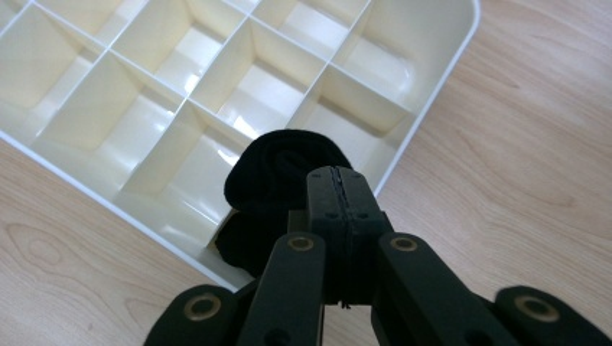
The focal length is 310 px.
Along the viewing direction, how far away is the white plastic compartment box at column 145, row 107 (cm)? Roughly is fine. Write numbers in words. Twenty-three centimetres
